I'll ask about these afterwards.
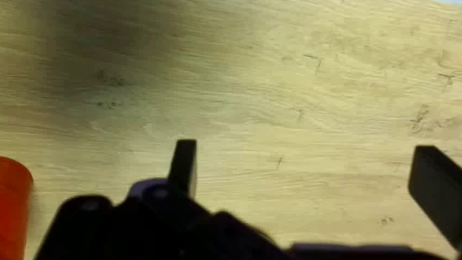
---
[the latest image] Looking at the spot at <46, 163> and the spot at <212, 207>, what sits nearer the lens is the spot at <46, 163>.
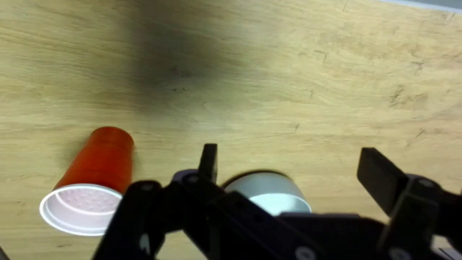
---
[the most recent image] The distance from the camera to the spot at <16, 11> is 0.284 m.
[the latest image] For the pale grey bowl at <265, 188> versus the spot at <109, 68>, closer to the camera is the spot at <109, 68>.
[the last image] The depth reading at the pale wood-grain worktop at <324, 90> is 0.405 m.
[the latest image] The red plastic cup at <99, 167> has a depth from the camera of 0.316 m.
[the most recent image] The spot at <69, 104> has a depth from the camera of 0.360 m.
